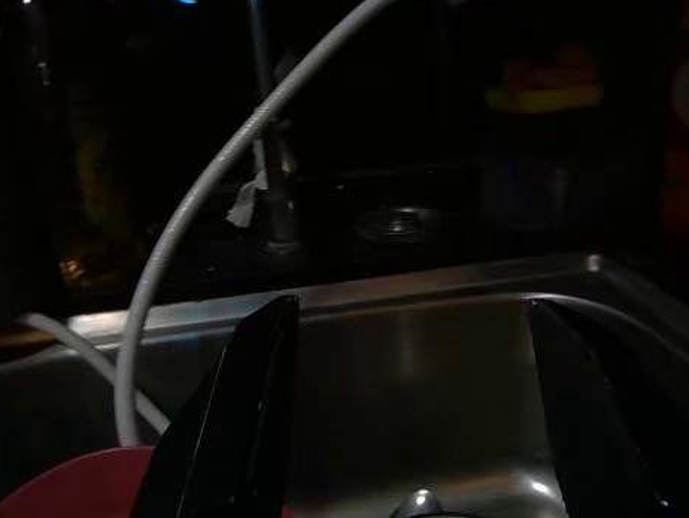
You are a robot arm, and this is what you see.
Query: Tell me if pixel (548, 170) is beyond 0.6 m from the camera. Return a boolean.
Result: false
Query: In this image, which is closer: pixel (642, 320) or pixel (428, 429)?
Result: pixel (642, 320)
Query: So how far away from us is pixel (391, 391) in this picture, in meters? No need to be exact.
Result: 0.47 m
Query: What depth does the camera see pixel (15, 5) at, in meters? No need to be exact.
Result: 0.41 m
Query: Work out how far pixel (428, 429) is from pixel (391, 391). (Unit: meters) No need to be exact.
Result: 0.04 m
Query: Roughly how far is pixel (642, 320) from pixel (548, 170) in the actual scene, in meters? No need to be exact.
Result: 0.14 m
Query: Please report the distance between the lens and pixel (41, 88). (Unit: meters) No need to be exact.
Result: 0.42 m
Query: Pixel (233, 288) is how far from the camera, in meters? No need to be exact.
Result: 0.47 m
